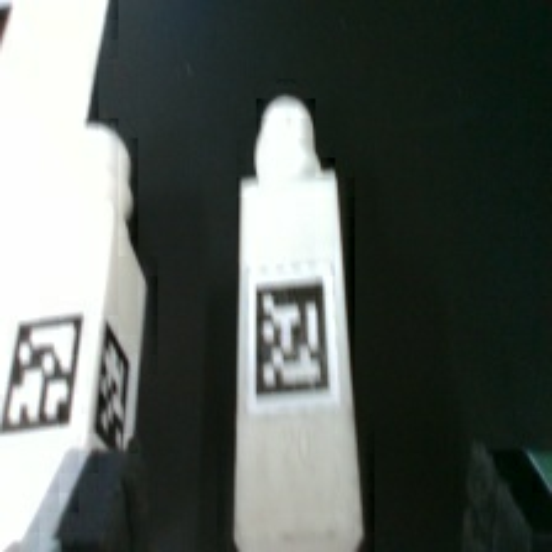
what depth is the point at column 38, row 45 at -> The camera is 196 mm from the point at column 38, row 45.
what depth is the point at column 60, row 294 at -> The camera is 115 mm from the point at column 60, row 294.
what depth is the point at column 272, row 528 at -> The camera is 95 mm from the point at column 272, row 528.
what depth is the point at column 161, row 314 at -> The camera is 150 mm from the point at column 161, row 314.
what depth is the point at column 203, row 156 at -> The camera is 172 mm from the point at column 203, row 156.
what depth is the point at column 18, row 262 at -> The camera is 118 mm from the point at column 18, row 262.
